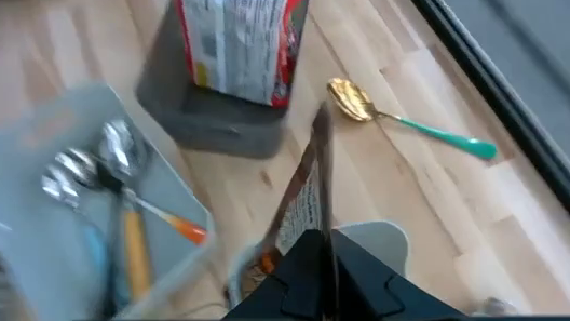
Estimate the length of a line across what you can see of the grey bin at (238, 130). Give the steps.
True size: about 14.9 cm
Edges: (150, 50), (267, 157)
Size in pixels = sqrt((267 - 150)^2 + (157 - 50)^2) = 159 px
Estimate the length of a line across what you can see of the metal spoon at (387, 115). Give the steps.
True size: about 19.1 cm
Edges: (328, 90), (487, 159)
Size in pixels = sqrt((487 - 328)^2 + (159 - 90)^2) = 173 px
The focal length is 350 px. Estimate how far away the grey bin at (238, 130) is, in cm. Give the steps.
Distance from the camera = focal length * true size / size in pixels = 350 * 14.9 / 159 = 32.8 cm
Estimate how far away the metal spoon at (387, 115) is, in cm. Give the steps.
Distance from the camera = focal length * true size / size in pixels = 350 * 19.1 / 173 = 38.6 cm
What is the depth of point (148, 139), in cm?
37.0
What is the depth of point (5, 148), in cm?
30.9
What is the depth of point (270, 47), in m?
0.328
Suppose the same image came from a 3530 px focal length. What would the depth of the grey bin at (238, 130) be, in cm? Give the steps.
Distance from the camera = focal length * true size / size in pixels = 3530 * 14.9 / 159 = 330.8 cm
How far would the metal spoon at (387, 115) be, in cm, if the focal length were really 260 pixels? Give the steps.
Distance from the camera = focal length * true size / size in pixels = 260 * 19.1 / 173 = 28.7 cm
